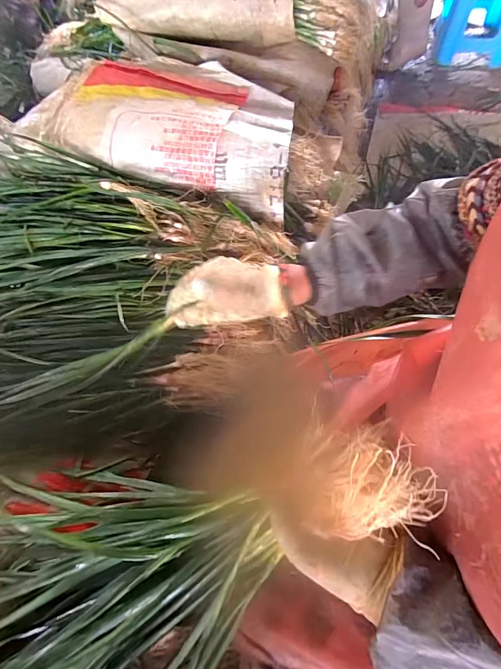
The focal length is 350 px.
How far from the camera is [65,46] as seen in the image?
50.12 inches

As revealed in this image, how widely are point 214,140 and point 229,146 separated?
26 millimetres

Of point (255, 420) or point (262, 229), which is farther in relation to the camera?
point (262, 229)

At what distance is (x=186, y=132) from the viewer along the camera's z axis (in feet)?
1.79

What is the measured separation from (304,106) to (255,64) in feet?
0.45

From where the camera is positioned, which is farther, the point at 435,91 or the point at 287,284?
the point at 435,91

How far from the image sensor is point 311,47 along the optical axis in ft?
2.48

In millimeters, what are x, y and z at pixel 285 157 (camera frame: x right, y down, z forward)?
(57, -284, 536)

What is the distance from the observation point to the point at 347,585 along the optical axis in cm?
29.9

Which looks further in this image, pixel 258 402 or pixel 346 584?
pixel 258 402

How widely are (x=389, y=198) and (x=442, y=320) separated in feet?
2.34

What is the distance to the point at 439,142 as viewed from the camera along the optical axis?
114.3 cm

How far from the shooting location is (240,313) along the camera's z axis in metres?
0.36

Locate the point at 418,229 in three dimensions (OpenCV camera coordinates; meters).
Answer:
(0.167, -0.105, 0.333)

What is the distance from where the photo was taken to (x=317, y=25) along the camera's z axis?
2.386 ft

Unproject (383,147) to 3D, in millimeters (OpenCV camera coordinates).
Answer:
(478, -676, 1182)

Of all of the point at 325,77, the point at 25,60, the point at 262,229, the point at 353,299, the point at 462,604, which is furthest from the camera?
the point at 25,60

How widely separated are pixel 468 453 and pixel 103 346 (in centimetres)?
45.6

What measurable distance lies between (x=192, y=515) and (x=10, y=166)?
25.82 inches

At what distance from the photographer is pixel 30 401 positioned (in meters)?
0.49

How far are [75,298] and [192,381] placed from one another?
209mm

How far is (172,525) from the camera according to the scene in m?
0.34

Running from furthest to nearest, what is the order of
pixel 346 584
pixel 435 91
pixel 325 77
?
1. pixel 435 91
2. pixel 325 77
3. pixel 346 584
